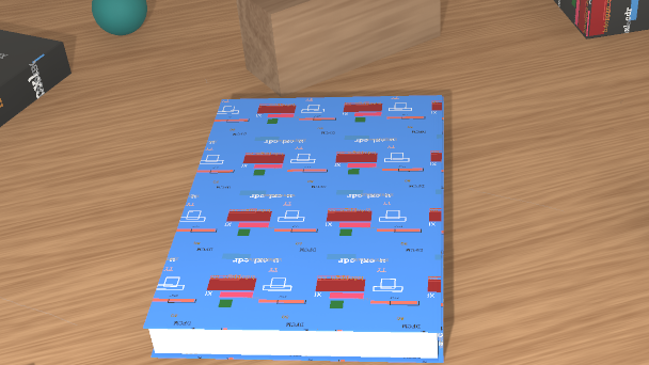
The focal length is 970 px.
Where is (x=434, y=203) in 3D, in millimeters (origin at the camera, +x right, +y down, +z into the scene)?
(56, 11, 492)

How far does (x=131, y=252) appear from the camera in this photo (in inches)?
20.13

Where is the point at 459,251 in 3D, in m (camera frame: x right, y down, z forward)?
(0.068, 0.035, 0.491)

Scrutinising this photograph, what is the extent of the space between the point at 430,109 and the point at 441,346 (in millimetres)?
180

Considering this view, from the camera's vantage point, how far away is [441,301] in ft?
1.429

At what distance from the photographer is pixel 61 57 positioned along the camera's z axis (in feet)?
2.172

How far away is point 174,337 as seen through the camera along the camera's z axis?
441mm

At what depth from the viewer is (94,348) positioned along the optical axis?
456mm

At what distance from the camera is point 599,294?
1.504 feet

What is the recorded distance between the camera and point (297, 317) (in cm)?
43.3

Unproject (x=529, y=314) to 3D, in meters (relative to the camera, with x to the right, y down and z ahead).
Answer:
(0.095, 0.061, 0.451)

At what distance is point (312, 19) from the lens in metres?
0.611

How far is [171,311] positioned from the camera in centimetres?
44.3
